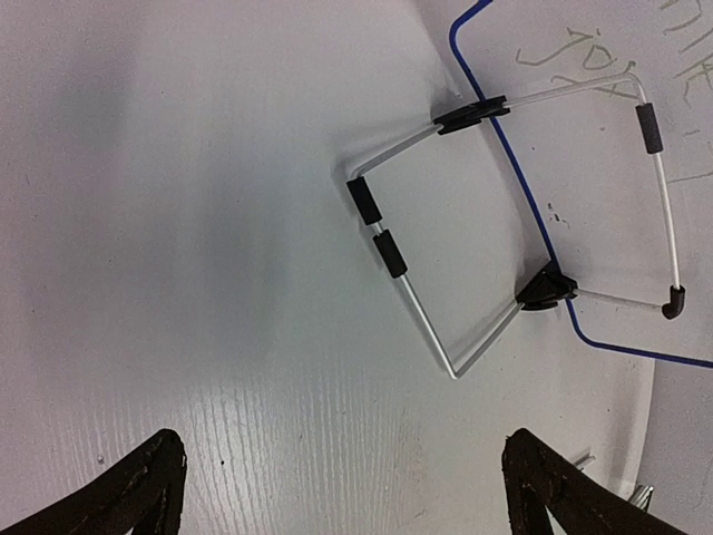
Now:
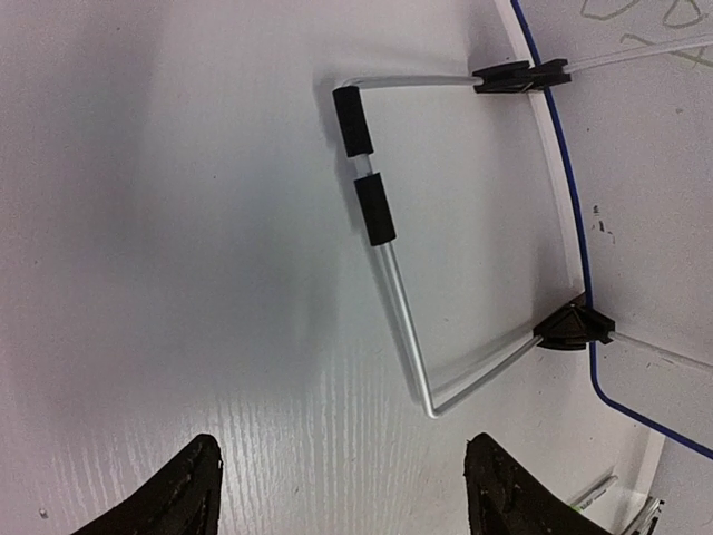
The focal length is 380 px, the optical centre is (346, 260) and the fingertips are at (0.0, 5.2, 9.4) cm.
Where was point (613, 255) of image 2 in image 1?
[570, 237]
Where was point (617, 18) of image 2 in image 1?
[546, 64]
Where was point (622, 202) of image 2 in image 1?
[570, 198]
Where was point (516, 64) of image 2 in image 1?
[466, 108]
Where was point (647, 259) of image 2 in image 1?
[597, 236]
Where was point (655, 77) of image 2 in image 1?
[581, 106]
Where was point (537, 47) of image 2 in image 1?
[481, 88]
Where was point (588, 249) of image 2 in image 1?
[547, 231]
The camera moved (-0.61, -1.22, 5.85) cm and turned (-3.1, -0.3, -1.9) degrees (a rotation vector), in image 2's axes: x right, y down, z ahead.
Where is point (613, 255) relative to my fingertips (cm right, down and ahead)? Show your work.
Match in image 1: (570, 237)
Lens distortion: too large to triangulate
Estimated depth ≈ 18.0 cm
Right of the camera ≈ 15.2 cm
Down from the camera ≈ -0.3 cm
From the fingertips = (right, down, depth) - fingertips = (15.2, -0.3, 18.0) - (0.0, 5.2, 9.4) = (15.2, -5.5, 8.6) cm
Would closing now pinch that exact spot? no
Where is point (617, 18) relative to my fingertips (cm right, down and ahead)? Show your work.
Match in image 1: (546, 64)
Lens distortion: too large to triangulate
Estimated depth ≈ 12.4 cm
Right of the camera ≈ 13.1 cm
Down from the camera ≈ -11.7 cm
From the fingertips = (right, down, depth) - fingertips = (13.1, -11.7, 12.4) - (0.0, 5.2, 9.4) = (13.1, -16.9, 3.0) cm
Would closing now pinch that exact spot? no
